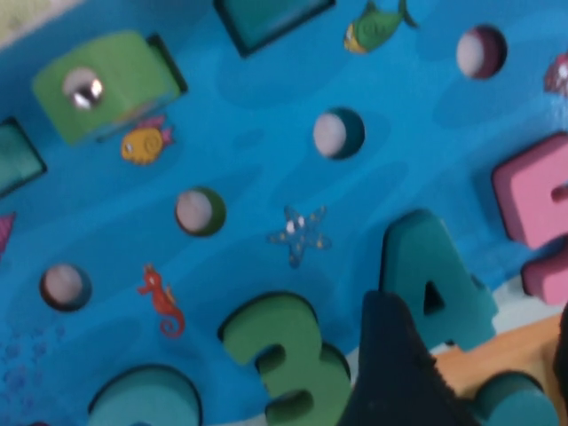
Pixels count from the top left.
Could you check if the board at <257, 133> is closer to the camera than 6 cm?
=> no
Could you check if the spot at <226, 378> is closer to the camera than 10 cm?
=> no
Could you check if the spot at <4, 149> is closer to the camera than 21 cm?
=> yes
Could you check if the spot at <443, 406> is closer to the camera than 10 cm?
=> yes
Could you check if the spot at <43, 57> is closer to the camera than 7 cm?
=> no
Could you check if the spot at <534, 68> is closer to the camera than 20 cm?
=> yes
